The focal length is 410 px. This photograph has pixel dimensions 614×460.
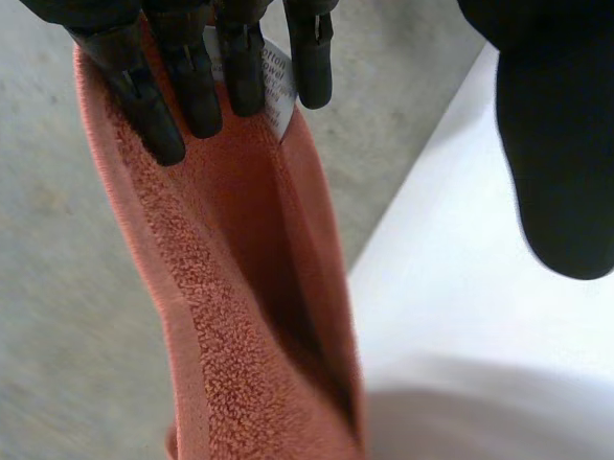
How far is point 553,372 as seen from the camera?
20.9 centimetres

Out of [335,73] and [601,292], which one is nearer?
[601,292]

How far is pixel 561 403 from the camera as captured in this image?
0.640 ft

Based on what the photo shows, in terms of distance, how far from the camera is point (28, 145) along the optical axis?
1.806ft

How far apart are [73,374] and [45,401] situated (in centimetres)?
4.1

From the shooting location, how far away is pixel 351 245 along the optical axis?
0.67 m

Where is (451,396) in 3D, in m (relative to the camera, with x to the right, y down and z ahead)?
(0.094, 0.109, 0.264)

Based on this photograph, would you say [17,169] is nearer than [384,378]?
No

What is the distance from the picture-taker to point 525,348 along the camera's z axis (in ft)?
0.77

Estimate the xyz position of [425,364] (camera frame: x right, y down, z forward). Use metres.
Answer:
(0.091, 0.104, 0.312)

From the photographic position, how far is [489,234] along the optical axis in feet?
1.14

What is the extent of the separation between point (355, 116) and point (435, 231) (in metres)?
0.34

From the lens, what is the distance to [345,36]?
0.74m

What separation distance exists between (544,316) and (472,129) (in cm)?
38.8

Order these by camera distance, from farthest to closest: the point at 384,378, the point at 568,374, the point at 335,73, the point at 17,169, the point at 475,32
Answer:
the point at 475,32 > the point at 335,73 > the point at 17,169 > the point at 384,378 > the point at 568,374

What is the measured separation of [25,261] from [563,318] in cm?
58.3

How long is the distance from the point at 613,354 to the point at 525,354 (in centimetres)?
5.0

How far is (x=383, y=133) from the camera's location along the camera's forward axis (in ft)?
2.38

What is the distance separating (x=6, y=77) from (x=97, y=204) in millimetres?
207

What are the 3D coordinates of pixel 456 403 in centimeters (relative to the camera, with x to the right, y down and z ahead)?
(9.5, 11.0, 25.6)

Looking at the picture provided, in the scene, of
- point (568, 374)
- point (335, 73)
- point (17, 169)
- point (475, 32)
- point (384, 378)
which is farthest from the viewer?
point (475, 32)

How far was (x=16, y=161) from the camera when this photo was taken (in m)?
0.54

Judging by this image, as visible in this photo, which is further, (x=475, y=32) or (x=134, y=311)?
(x=475, y=32)
